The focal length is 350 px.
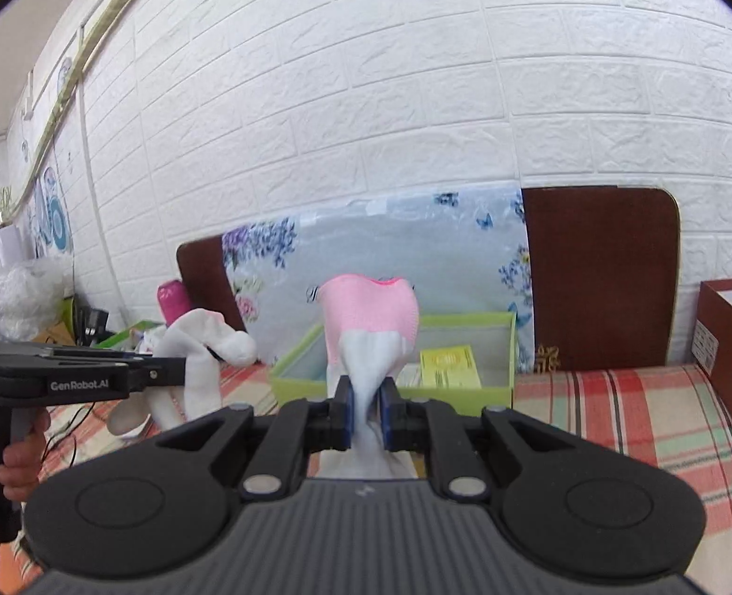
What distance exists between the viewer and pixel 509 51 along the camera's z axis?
1.073 ft

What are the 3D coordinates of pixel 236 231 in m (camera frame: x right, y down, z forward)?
(-0.225, -0.115, 0.571)

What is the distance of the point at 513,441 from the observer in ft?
0.232

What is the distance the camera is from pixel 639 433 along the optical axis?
10.69 inches

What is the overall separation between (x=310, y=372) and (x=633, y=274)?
457 millimetres

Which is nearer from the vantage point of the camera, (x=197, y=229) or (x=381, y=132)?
(x=381, y=132)

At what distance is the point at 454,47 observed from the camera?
1.151 feet

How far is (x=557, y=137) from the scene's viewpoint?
349 millimetres

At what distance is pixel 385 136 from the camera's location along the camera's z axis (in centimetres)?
43.3

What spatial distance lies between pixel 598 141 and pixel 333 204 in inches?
14.91

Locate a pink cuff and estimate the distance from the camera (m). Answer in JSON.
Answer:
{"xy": [370, 315], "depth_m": 0.154}

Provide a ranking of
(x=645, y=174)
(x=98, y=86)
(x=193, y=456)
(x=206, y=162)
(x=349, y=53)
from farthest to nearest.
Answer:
1. (x=98, y=86)
2. (x=206, y=162)
3. (x=349, y=53)
4. (x=645, y=174)
5. (x=193, y=456)

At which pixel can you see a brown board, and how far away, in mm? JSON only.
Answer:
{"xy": [598, 277], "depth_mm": 366}

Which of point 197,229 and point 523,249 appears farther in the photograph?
point 197,229

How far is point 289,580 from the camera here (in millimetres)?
34

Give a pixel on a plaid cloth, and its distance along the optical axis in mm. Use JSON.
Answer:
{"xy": [622, 409], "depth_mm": 311}

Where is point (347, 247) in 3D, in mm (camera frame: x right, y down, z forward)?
(-26, -70, 488)

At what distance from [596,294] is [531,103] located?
0.825ft

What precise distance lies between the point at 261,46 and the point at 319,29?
0.355 feet

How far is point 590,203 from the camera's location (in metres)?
0.342

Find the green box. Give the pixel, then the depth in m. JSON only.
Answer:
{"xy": [457, 395], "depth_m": 0.311}
